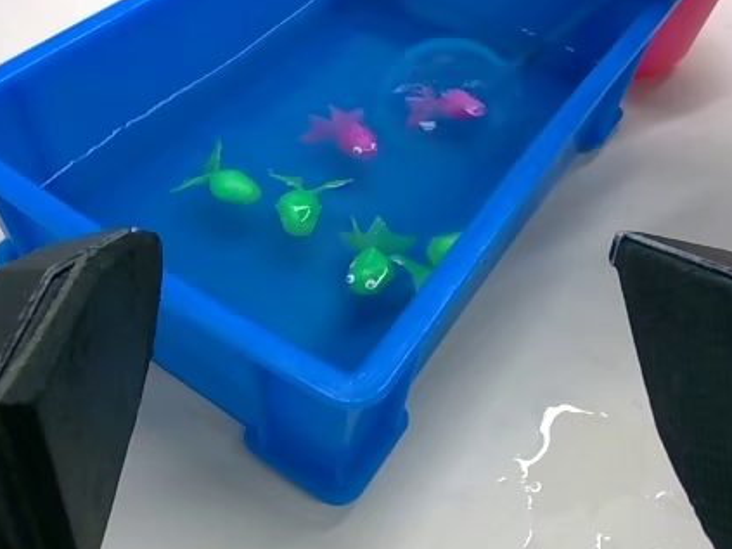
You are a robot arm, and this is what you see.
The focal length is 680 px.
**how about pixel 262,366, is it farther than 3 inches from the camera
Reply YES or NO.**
YES

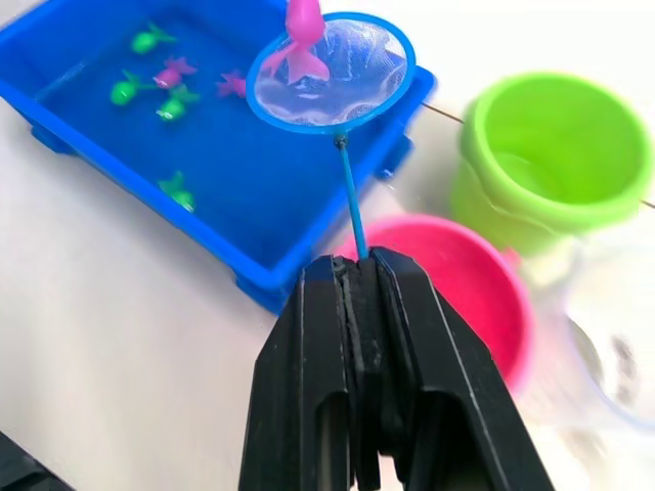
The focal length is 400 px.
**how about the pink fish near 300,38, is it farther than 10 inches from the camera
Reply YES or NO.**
NO

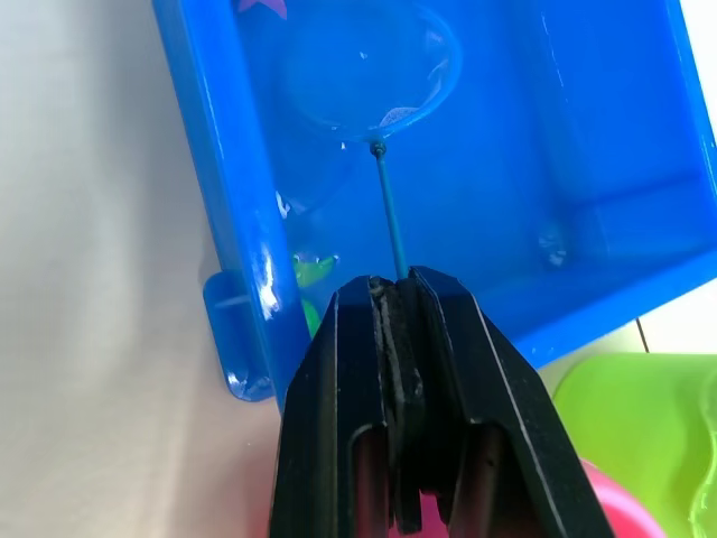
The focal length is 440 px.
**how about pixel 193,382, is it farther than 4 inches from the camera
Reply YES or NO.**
YES

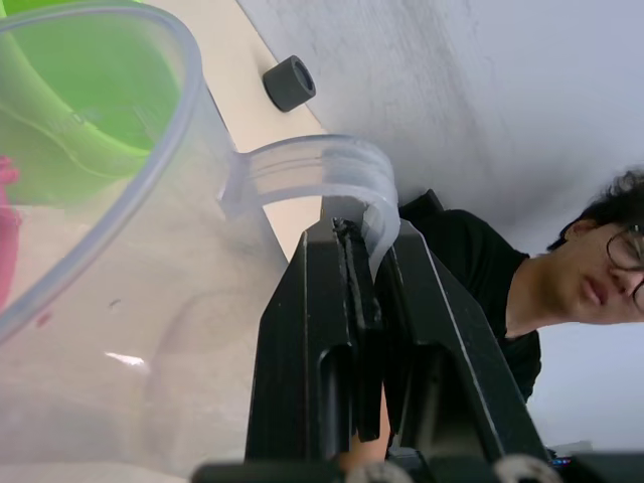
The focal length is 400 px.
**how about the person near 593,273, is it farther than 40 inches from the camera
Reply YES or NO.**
NO

